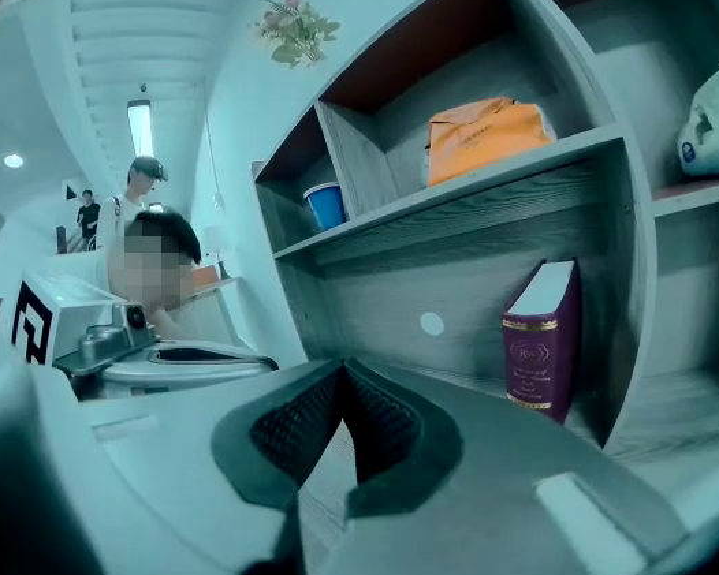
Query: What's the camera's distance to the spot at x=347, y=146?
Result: Approximately 0.277m
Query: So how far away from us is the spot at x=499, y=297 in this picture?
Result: Approximately 0.301m
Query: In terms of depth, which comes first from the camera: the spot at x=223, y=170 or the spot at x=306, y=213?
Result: The spot at x=306, y=213
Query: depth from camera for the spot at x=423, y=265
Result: Approximately 0.374m
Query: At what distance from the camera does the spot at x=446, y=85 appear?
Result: Approximately 0.220m
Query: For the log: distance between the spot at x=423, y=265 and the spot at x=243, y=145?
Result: Approximately 0.962m
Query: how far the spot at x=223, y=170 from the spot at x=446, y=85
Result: Approximately 1.346m
